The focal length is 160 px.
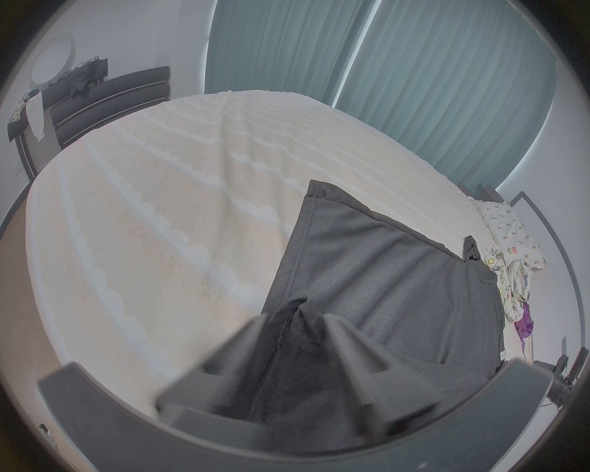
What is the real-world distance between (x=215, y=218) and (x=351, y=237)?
0.143 m

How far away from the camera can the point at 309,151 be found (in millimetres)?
295

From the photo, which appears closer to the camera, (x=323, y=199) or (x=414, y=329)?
(x=414, y=329)

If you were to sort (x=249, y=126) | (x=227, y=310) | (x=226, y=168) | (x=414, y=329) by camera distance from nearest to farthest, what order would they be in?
(x=227, y=310)
(x=414, y=329)
(x=226, y=168)
(x=249, y=126)

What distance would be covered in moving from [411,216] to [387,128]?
132.4 centimetres

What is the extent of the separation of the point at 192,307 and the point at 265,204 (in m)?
0.122

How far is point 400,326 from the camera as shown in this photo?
0.415 ft

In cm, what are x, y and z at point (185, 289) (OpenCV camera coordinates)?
(-8.2, 4.0, 10.2)

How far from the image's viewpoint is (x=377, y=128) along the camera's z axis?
1.122m

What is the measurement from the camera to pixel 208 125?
0.261 m

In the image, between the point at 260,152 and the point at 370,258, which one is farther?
the point at 260,152

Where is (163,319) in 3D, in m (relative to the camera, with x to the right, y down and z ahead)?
(-0.092, 0.059, 0.085)

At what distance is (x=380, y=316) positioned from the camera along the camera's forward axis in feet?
0.418

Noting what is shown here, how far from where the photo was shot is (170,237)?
121 mm

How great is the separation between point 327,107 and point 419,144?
907 millimetres

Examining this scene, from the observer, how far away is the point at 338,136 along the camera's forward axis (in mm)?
432

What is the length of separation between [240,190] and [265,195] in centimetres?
3.0

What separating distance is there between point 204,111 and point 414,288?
54.9 centimetres

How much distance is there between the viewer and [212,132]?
24.6 cm

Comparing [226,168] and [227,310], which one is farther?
[226,168]

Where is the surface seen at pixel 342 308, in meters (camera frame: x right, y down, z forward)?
(0.039, 0.060, 0.123)

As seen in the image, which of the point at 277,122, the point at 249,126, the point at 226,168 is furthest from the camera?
the point at 277,122

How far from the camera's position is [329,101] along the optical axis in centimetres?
112.0
